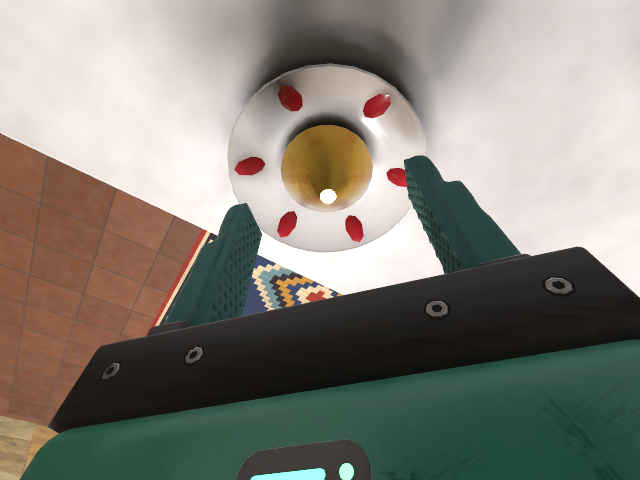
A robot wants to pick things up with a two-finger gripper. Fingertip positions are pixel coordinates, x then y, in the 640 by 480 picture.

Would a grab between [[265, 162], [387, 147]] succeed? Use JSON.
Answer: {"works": true}

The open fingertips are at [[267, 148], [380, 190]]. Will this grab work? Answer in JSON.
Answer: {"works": true}

